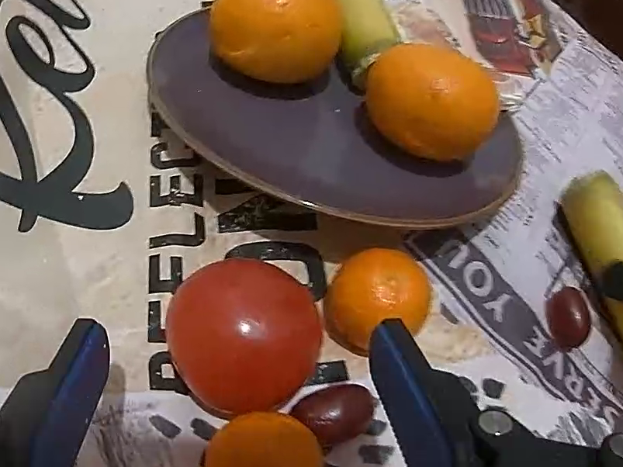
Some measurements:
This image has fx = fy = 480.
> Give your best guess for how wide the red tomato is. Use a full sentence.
The red tomato measures 4.6 cm across.
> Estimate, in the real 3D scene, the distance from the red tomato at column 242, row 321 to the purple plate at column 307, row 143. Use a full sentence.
The estimated distance from the purple plate at column 307, row 143 to the red tomato at column 242, row 321 is 10.7 cm.
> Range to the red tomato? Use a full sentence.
The camera sees the red tomato at a depth of 13.0 cm.
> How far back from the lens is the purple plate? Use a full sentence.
Looking through the camera, the purple plate is about 21.3 cm away.
